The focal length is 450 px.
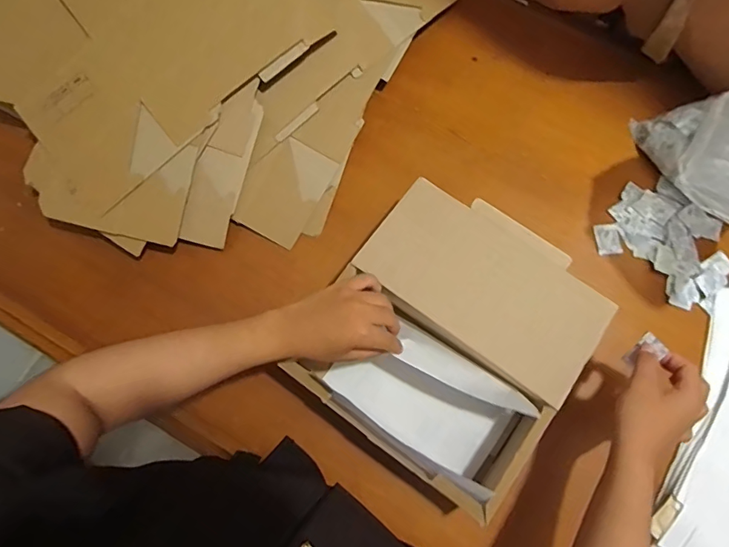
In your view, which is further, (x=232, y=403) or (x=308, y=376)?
(x=232, y=403)

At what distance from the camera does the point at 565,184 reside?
61.5 centimetres

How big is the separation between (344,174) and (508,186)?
0.228 metres

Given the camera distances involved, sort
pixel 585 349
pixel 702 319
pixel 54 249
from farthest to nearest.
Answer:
pixel 54 249, pixel 702 319, pixel 585 349

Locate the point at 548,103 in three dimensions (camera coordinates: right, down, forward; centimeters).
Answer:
(26.2, -24.1, 64.6)

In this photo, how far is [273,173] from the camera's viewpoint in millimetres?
612

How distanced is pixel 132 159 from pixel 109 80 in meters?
0.105

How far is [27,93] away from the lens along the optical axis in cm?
57.5

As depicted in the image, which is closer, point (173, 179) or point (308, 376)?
point (308, 376)

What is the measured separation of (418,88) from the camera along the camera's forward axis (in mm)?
654

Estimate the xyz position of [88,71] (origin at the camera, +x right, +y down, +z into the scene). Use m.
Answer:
(-0.348, -0.253, 0.584)

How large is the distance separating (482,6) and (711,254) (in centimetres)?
47.4

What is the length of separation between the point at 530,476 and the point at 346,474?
226 mm

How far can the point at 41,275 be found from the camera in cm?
63.4

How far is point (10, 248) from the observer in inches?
25.09

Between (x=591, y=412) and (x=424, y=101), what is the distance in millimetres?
469

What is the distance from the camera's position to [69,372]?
0.370 meters

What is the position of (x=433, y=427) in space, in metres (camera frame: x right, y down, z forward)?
(0.084, 0.187, 0.545)

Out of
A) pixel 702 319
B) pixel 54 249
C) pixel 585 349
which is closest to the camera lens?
pixel 585 349

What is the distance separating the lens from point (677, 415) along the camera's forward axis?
1.317ft

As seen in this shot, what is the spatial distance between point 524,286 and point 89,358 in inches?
17.10

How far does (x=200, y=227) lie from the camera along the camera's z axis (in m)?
0.594
